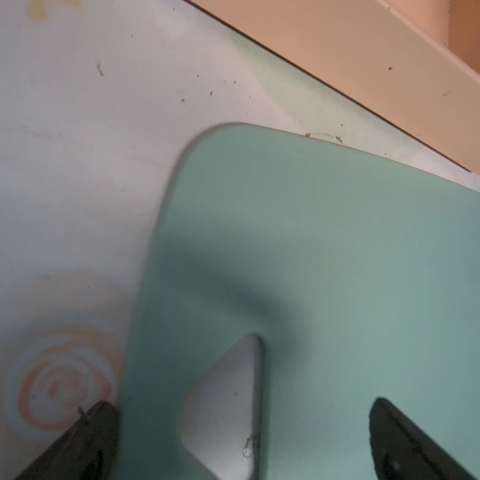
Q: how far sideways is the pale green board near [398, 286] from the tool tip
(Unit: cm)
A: 8.5 centimeters to the right
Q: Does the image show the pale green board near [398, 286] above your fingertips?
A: yes
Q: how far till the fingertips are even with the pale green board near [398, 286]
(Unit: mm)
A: 68 millimeters
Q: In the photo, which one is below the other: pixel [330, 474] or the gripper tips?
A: pixel [330, 474]
